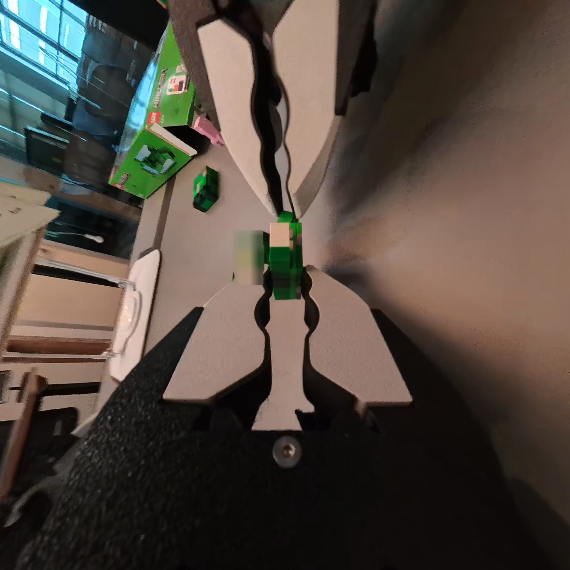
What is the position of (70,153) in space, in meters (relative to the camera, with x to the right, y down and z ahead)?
(-2.616, -1.609, 2.916)

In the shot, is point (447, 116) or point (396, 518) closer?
point (396, 518)

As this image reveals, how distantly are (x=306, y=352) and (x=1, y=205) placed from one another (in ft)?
1.618

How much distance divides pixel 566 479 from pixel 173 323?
340 millimetres

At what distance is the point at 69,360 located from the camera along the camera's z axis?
6.292 feet

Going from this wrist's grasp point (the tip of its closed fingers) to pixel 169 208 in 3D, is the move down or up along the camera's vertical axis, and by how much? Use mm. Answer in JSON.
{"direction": "up", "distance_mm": 131}

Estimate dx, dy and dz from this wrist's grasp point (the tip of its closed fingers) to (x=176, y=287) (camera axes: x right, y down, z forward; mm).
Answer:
(-153, 13, 193)

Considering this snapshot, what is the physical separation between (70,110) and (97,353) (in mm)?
4752

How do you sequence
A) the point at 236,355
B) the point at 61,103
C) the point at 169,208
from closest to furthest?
the point at 236,355, the point at 169,208, the point at 61,103

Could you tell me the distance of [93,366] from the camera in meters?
3.020

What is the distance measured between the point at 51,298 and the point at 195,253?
12.136ft

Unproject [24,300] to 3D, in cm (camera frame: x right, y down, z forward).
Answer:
(-293.8, 17.9, 270.0)

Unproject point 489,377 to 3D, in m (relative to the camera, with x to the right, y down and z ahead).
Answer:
(0.082, 0.037, 0.095)

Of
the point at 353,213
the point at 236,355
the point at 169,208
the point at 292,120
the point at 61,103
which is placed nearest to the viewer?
the point at 236,355

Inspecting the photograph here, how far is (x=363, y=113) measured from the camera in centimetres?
16.9

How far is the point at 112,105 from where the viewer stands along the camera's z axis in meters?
2.924

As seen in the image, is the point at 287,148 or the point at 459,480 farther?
the point at 287,148

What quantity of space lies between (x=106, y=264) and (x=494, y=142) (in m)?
4.090

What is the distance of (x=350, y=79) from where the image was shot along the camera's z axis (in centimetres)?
9.8

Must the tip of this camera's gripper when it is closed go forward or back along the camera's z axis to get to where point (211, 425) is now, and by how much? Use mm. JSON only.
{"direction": "back", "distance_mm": 86}

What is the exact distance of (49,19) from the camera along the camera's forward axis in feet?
11.422

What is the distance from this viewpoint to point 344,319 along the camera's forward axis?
89mm

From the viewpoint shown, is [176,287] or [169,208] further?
[169,208]

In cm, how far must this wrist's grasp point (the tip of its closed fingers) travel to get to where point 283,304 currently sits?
4.7

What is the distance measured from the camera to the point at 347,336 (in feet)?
0.270

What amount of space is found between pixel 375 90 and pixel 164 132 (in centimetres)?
30.3

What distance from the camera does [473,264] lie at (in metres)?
0.107
